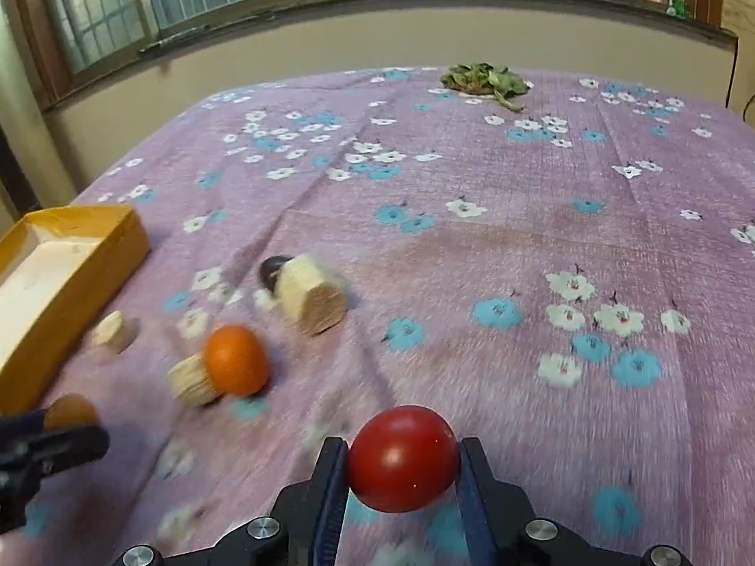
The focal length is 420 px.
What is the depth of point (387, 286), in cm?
23.2
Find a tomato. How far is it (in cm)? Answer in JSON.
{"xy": [404, 459], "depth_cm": 10.3}
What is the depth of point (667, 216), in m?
0.253
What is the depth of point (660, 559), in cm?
6.1
